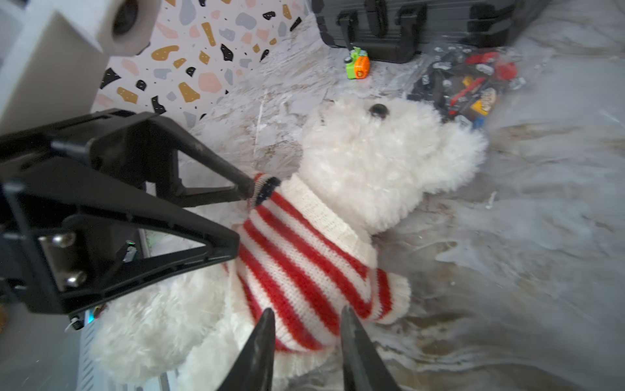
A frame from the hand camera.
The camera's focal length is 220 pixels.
- Pick the farther one: the striped sweater or the teddy bear.
(A) the striped sweater
(B) the teddy bear
- B
- Estimate how far from the lens the green-and-orange toy truck is.
(A) 25.7 inches
(B) 13.8 inches
(C) 47.7 inches
- B
- Planning a pinch grasp: is the green-and-orange toy truck narrower than the 0.8 inches finger gap?
(A) Yes
(B) No
- B
